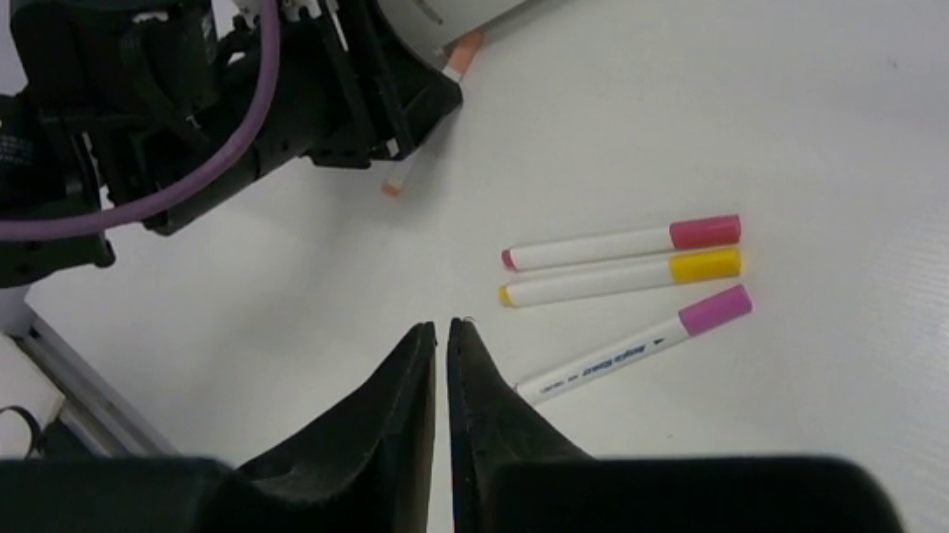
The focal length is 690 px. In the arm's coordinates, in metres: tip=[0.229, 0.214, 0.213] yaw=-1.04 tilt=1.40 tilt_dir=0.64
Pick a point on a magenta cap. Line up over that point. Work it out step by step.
Magenta cap: at (729, 304)
Going straight down, the gripper lands at: (698, 471)
Gap right in the picture: about 0.027 m
Gap up in the picture: about 0.065 m
Picture right, in the arm's axes = (cos(yaw), sin(yaw)) = (cos(-1.04), sin(-1.04)) = (0.506, -0.862)
Picture up, in the arm's axes = (-sin(yaw), cos(yaw)) = (0.862, 0.506)
Move = gap right * picture right + gap up * picture up = 0.027 * (0.506, -0.862) + 0.065 * (0.862, 0.506) = (0.070, 0.010) m
New position = tip + move = (0.229, 0.214) + (0.070, 0.010) = (0.299, 0.224) m
Length of the move = sqrt(0.070^2 + 0.010^2) = 0.071 m
Lined up already (within 0.02 m)? 0.071 >= 0.02, so no
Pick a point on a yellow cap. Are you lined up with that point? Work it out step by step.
Yellow cap: at (705, 264)
Going straight down, the gripper lands at: (698, 471)
Gap right in the picture: about 0.021 m
Gap up in the picture: about 0.086 m
Picture right, in the arm's axes = (cos(yaw), sin(yaw)) = (cos(-1.04), sin(-1.04)) = (0.506, -0.862)
Picture up, in the arm's axes = (-sin(yaw), cos(yaw)) = (0.862, 0.506)
Move = gap right * picture right + gap up * picture up = 0.021 * (0.506, -0.862) + 0.086 * (0.862, 0.506) = (0.085, 0.025) m
New position = tip + move = (0.229, 0.214) + (0.085, 0.025) = (0.314, 0.239) m
Length of the move = sqrt(0.085^2 + 0.025^2) = 0.089 m
Lined up (within 0.02 m)? 0.089 >= 0.02, so no
